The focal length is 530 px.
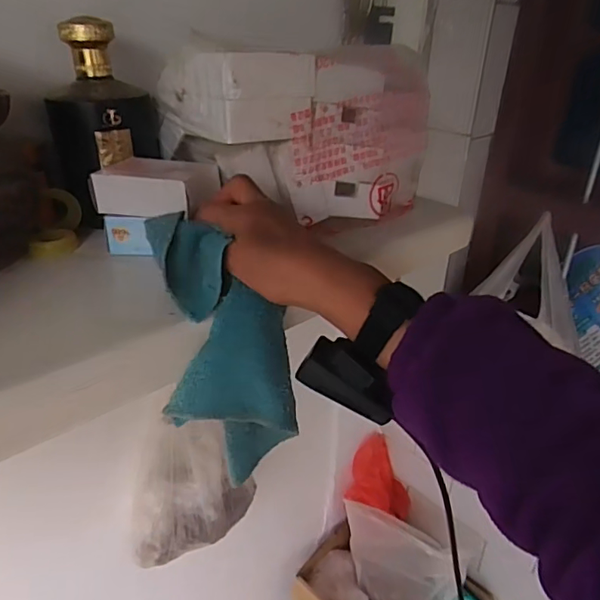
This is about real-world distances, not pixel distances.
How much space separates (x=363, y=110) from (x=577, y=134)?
52.4 centimetres

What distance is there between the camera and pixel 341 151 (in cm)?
49.7

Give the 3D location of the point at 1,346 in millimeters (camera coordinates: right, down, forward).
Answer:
(-240, 37, 422)

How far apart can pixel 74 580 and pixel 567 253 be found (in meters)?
1.10

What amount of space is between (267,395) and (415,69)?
16.10 inches

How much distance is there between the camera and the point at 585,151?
84.7 centimetres

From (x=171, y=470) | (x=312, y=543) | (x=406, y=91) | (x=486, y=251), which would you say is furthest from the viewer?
(x=312, y=543)

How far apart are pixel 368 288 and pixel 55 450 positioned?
2.858 feet

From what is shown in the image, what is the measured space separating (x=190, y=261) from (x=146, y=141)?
7.91 inches

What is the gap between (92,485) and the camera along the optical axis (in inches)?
40.21

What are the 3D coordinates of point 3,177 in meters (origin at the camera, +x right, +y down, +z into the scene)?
(-0.220, -0.091, 0.391)

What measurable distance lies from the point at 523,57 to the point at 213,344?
78.8 cm

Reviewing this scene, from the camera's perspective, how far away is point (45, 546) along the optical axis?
99.3 centimetres

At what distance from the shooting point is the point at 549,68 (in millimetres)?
842

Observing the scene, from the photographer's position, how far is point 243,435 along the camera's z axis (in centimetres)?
40.7

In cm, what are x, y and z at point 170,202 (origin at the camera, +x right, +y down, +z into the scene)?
(-10.8, -8.2, 44.0)

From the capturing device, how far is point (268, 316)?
15.20 inches

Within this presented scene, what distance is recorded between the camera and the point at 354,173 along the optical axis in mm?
511

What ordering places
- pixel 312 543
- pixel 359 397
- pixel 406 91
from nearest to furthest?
pixel 359 397
pixel 406 91
pixel 312 543

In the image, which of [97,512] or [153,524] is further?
[97,512]

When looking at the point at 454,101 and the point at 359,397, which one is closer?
the point at 359,397

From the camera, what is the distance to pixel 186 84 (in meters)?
0.47

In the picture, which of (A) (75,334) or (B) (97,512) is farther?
(B) (97,512)
